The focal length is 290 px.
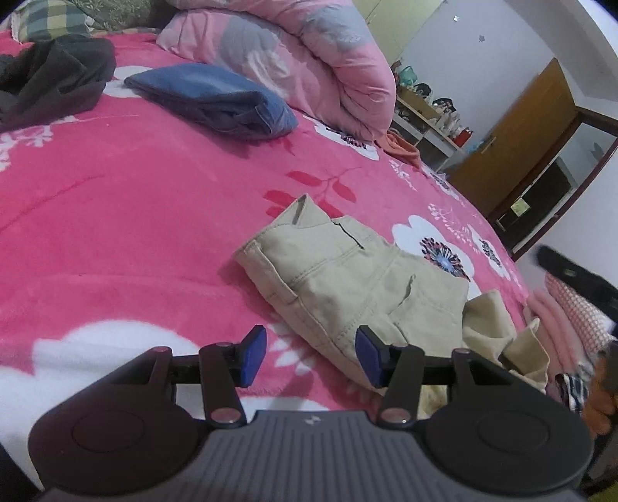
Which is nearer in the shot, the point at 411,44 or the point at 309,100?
the point at 309,100

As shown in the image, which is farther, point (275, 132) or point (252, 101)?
point (275, 132)

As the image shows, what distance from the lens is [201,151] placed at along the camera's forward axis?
0.311m

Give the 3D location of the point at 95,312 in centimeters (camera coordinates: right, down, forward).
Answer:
(-12.5, 2.8, 13.3)

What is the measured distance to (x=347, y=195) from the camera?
451 millimetres

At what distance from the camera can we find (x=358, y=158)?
636mm

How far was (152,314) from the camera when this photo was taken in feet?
0.516

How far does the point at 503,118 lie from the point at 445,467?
272.9cm

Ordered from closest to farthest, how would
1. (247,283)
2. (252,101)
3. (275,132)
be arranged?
(247,283) → (252,101) → (275,132)

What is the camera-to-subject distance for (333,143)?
607 mm

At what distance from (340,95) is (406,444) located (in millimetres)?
766

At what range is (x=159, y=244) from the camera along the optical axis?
19.4 cm

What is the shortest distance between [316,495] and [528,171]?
126.86 inches

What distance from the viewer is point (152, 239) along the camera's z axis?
7.59 inches

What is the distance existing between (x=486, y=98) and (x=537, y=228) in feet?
5.627

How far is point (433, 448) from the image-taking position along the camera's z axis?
0.158 feet

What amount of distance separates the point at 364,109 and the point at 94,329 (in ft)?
2.393

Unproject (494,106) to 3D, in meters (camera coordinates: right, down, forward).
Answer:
(1.652, -1.427, 1.918)

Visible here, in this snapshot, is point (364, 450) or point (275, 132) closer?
point (364, 450)

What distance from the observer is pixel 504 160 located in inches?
80.54

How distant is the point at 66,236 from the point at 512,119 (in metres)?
2.729

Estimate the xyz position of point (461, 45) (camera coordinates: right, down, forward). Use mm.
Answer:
(1300, -1899, 1699)

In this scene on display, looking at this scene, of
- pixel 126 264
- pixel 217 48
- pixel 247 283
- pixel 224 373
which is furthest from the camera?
pixel 217 48
